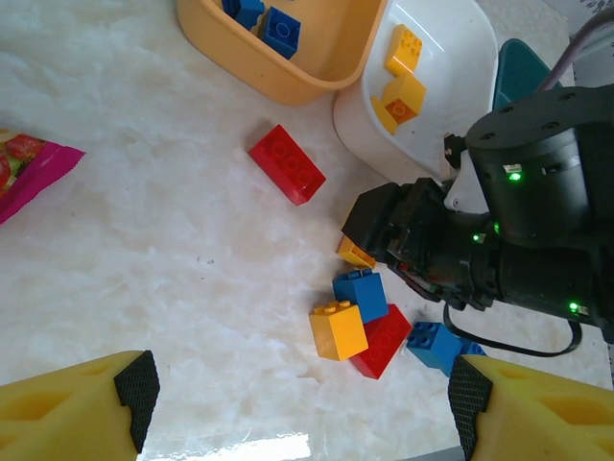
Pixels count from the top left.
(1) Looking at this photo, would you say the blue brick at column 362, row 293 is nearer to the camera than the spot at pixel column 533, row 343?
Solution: Yep.
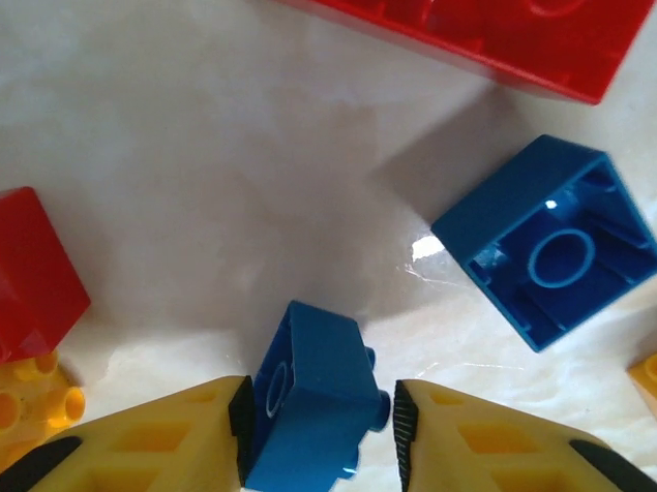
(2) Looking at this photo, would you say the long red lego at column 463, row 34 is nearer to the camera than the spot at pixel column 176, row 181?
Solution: Yep.
